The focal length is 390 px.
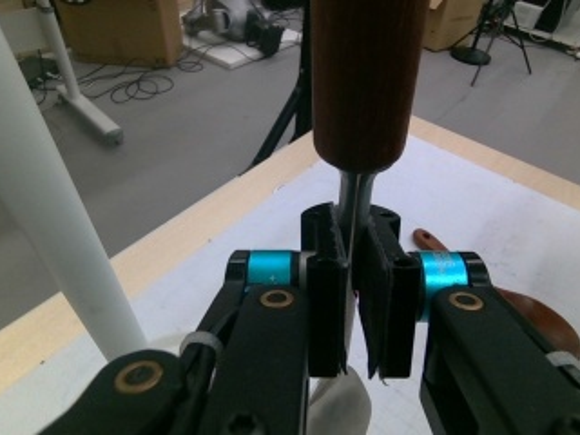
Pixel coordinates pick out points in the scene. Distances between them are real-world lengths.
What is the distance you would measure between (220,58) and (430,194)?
2014 millimetres

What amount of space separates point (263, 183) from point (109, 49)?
6.649 ft

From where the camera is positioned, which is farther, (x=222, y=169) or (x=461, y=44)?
(x=461, y=44)

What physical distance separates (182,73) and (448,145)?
1856 mm

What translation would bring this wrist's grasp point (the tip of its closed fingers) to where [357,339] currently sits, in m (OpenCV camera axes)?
(0.053, 0.115, 0.278)

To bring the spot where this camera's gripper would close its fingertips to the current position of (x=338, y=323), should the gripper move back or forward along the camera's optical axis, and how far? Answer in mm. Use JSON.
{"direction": "back", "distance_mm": 33}

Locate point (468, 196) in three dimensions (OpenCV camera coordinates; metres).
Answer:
(0.263, -0.031, 0.565)

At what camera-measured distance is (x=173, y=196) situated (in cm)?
146.8

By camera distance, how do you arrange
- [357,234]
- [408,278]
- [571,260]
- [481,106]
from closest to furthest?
[408,278] < [357,234] < [571,260] < [481,106]

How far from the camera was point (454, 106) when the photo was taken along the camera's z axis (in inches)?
83.42

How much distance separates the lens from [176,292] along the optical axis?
0.420 m

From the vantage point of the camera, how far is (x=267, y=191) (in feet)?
1.816

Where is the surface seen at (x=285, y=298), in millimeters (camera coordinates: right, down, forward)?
(-1, 14, 69)

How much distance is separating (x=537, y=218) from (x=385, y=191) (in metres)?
0.219

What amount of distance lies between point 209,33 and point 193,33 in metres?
0.104

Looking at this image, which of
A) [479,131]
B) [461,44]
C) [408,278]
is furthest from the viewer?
[461,44]

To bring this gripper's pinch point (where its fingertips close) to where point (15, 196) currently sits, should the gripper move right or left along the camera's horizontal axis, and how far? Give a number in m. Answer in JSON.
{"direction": "left", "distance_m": 0.093}

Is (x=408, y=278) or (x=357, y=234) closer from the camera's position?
(x=408, y=278)

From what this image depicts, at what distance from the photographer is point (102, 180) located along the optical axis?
150.6cm

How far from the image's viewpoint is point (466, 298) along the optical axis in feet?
0.227

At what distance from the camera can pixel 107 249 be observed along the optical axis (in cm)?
126.8

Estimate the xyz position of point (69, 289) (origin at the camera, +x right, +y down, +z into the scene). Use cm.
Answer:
(-7.9, 2.6, 14.4)

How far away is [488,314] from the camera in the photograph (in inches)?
2.52

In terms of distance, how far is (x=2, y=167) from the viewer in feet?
0.353

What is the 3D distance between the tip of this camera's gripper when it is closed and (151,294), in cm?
35.0

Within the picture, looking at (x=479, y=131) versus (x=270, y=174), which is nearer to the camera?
(x=270, y=174)

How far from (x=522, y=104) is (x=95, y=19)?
2.372 metres
